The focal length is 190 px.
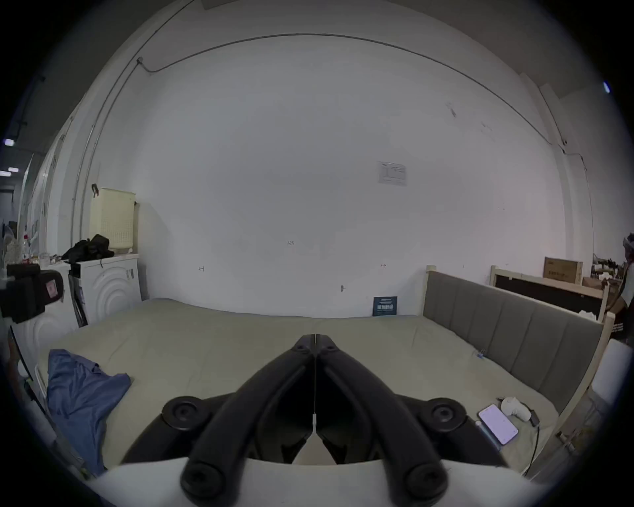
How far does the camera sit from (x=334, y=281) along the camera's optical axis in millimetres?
1185

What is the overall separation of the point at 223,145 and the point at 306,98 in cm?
71.1

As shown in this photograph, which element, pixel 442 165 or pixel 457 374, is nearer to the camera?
pixel 457 374

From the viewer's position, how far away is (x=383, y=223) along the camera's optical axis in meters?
1.177

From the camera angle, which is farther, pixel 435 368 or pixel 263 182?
pixel 263 182

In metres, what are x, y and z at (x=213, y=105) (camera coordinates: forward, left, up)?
(1.049, 0.842, 1.208)

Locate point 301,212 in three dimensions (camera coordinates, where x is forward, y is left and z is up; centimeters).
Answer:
(115.3, 9.6, 26.0)

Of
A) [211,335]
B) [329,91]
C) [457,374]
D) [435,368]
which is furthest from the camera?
[329,91]

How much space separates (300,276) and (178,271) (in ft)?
3.033

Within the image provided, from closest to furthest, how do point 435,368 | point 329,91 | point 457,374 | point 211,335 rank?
1. point 457,374
2. point 435,368
3. point 211,335
4. point 329,91

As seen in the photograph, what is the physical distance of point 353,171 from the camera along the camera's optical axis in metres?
1.149

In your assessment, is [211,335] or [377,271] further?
[377,271]

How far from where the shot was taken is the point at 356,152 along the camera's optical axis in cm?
114.0

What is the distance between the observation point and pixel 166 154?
3.525 ft

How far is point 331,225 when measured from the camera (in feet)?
3.825

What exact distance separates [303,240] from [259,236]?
0.286 meters

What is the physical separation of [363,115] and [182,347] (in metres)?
1.778

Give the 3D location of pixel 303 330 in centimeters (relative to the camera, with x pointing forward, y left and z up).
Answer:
(94.4, 7.3, -40.7)

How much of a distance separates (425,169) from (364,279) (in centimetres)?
94.4

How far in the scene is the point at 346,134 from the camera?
3.702 feet

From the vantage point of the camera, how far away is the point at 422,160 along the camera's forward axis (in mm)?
1157

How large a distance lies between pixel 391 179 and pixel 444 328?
3.262ft

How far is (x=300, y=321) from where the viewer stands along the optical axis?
1066 millimetres
